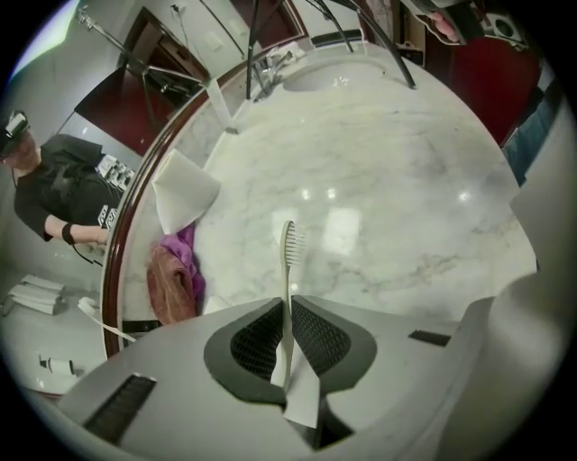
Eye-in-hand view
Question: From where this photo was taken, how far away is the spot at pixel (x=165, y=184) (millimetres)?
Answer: roughly 164 millimetres

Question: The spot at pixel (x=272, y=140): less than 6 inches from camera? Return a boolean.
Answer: false

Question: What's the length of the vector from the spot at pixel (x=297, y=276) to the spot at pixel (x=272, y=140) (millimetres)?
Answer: roughly 226 millimetres

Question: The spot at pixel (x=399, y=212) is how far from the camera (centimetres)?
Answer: roughly 10.4 centimetres

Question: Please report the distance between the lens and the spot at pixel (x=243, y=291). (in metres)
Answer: roughly 0.147 metres

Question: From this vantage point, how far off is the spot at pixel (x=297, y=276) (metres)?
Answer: roughly 0.127 metres

